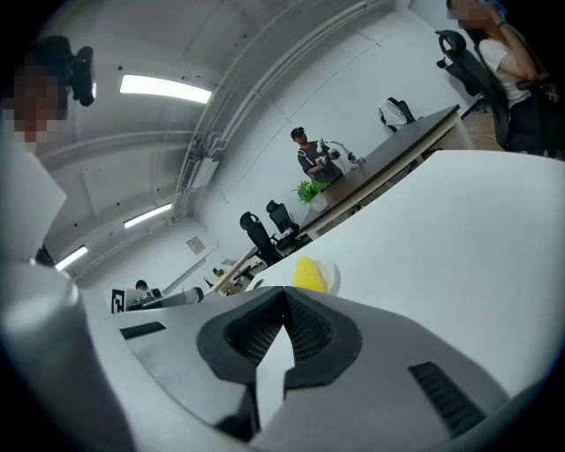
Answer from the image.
* **camera range to the spot at <227, 252>:** 4.68 meters.
* **the spot at <277, 132> depth (from camera):** 2.47 meters.
* **farther item, the cob at <309, 274> vs the spot at <357, 286>:** The cob at <309, 274>.
